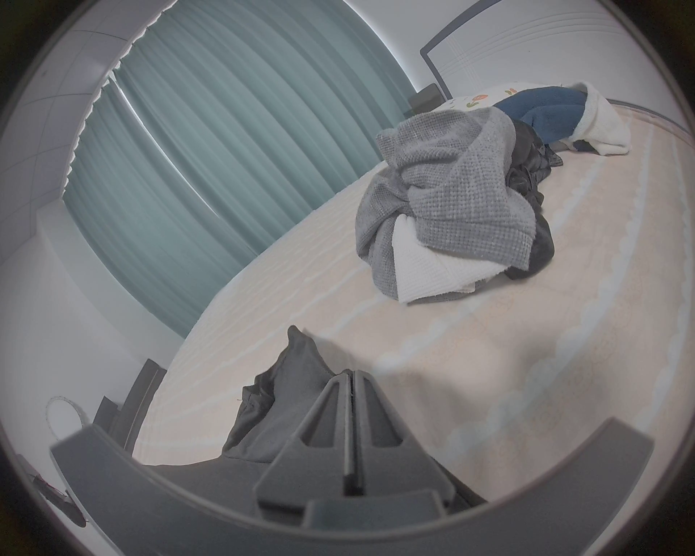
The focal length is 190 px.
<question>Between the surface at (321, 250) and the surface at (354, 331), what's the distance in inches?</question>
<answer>11.1 in</answer>
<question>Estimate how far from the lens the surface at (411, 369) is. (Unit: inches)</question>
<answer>5.1 in</answer>
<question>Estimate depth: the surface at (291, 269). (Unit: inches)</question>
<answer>18.8 in</answer>
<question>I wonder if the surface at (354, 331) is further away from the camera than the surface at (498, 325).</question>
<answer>Yes</answer>
